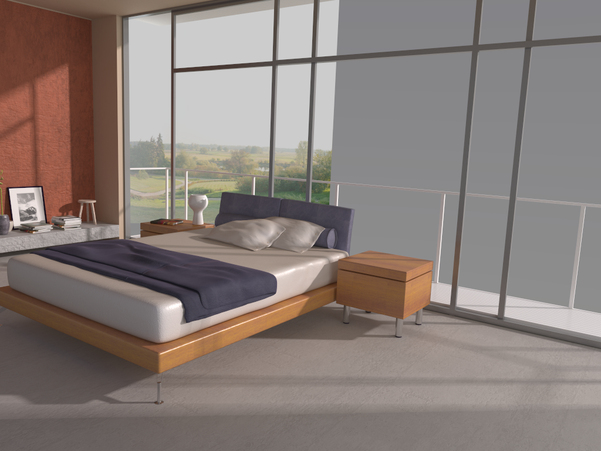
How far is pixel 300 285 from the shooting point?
417 cm

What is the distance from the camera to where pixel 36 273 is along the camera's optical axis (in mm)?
3765

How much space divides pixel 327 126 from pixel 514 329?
71.5ft

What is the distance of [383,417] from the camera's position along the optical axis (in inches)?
117

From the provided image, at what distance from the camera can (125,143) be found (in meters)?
7.40

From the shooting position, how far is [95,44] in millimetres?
7413

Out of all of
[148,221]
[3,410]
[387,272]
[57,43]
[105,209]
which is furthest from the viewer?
[148,221]

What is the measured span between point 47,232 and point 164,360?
4516 mm

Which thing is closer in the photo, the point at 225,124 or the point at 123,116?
the point at 123,116

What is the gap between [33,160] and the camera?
6.98 meters

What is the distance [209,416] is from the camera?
290 centimetres

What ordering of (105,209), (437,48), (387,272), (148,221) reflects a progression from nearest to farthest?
(387,272) → (437,48) → (105,209) → (148,221)

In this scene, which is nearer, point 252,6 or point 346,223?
point 346,223

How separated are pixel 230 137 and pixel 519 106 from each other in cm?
2095

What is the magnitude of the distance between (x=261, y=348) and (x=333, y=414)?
1.04 meters

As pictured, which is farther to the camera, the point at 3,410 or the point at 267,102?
the point at 267,102

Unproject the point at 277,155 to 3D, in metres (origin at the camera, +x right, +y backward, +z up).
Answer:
(-1.09, -25.13, 3.36)

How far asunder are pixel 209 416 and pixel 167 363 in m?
0.40

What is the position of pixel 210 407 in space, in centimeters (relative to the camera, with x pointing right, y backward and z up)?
(-52, -299, -105)

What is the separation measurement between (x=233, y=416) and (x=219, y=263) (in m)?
1.34

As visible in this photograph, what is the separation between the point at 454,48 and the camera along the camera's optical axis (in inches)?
180

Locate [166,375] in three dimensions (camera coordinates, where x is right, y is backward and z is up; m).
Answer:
(-0.87, -3.38, -0.97)

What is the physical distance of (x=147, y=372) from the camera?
3416 mm
